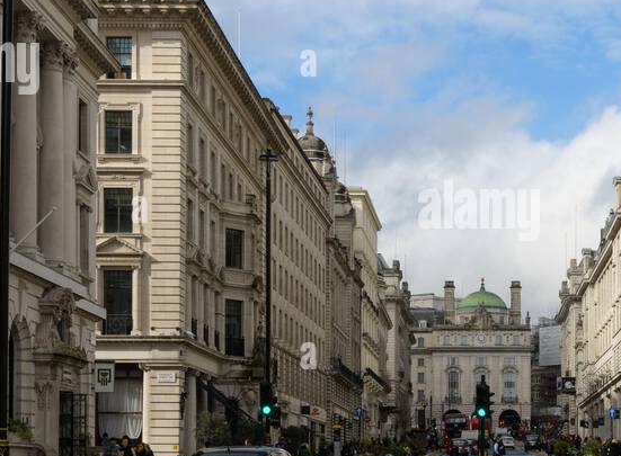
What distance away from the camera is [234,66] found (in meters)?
72.7

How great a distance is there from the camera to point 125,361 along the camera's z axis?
6227cm

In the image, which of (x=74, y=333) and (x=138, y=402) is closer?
(x=74, y=333)

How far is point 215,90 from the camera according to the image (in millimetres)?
71584

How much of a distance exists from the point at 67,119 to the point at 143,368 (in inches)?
593

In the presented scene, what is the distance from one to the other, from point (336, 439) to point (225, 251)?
40.7 ft

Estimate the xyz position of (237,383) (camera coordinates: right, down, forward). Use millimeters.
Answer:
(-3326, 7123, 72318)

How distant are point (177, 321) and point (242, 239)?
1415 centimetres

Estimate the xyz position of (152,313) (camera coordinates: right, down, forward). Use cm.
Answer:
(-611, 335, 6208)

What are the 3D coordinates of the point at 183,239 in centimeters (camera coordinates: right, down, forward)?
(-499, 45, 6274)

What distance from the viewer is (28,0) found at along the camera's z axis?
149 feet

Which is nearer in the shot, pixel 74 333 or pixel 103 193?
pixel 74 333

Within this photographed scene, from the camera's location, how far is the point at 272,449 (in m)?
25.9

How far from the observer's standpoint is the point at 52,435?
47525 mm

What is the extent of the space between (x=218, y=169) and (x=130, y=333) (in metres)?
12.1

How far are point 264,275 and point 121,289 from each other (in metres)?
15.0

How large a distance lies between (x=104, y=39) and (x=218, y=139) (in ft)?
32.2

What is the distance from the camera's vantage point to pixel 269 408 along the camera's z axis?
51.1m

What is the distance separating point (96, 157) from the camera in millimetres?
60216

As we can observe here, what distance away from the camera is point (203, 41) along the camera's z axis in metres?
66.7
